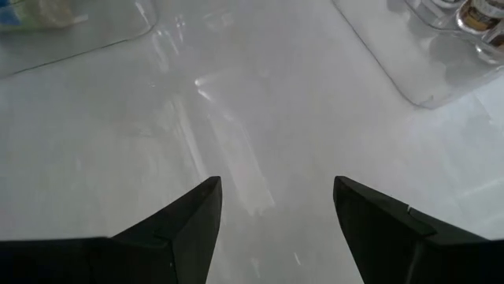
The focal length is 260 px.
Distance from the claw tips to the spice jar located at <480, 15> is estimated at 0.307 meters.
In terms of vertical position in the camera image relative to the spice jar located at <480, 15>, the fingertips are further down.
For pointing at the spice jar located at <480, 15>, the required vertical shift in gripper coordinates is up.
